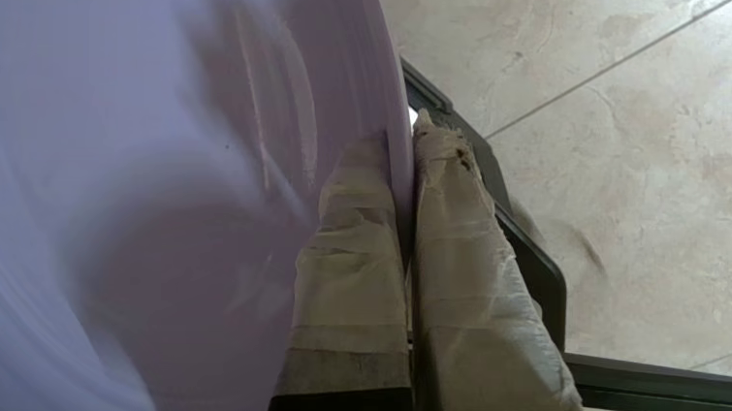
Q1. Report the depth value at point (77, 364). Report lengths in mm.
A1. Approx. 193 mm

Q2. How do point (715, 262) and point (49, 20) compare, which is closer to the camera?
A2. Point (49, 20)

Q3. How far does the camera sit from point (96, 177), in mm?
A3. Approx. 183 mm

